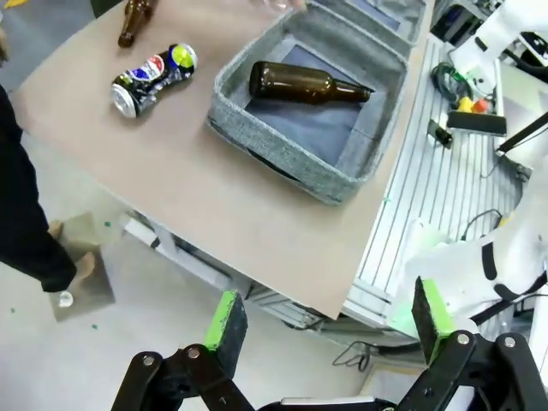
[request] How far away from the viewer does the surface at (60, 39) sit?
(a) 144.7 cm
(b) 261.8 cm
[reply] a
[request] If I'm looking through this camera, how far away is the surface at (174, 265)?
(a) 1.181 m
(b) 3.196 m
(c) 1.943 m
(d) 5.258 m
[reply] a
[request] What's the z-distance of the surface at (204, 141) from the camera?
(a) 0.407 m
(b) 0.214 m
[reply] a
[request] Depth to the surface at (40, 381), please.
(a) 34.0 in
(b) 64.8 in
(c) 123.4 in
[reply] a
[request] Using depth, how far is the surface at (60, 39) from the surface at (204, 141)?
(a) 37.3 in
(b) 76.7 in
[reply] b
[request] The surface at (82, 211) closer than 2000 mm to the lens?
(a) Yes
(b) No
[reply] a
